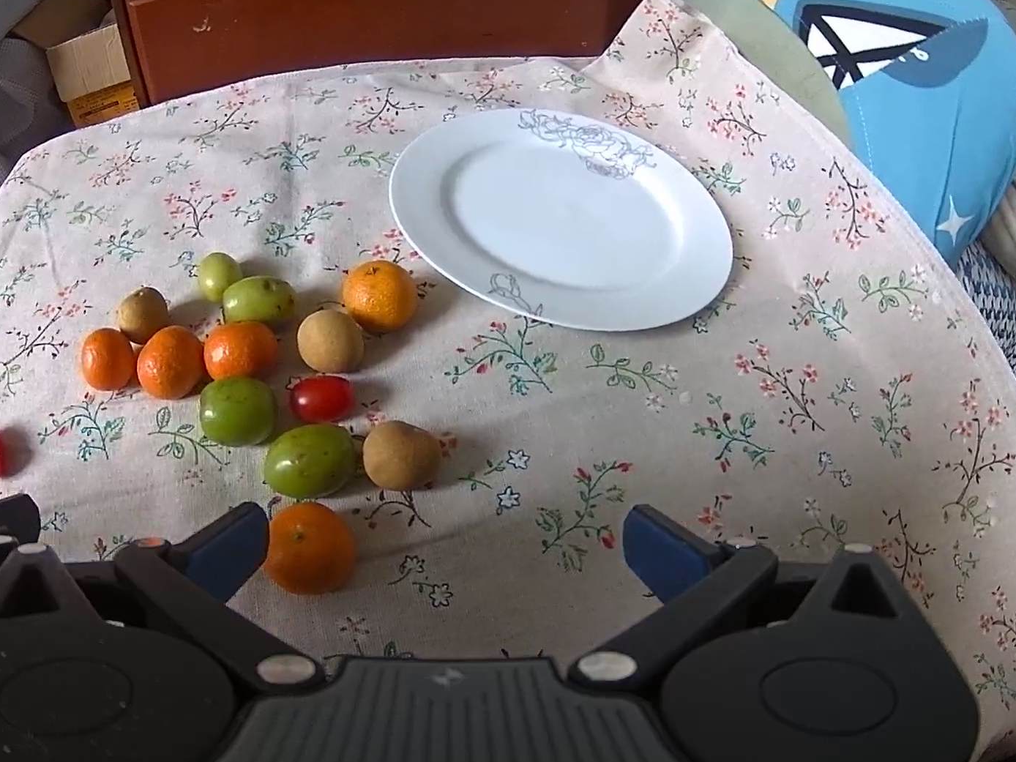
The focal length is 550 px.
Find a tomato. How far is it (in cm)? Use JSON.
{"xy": [320, 399], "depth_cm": 21.5}
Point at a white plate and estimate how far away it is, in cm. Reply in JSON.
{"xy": [556, 217], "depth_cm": 30.1}
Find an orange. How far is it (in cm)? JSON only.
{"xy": [312, 544], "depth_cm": 17.1}
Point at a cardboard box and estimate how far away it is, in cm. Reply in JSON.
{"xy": [88, 69], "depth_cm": 41.3}
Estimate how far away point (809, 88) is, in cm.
24.7
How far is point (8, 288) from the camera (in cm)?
26.3
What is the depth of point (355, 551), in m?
0.18
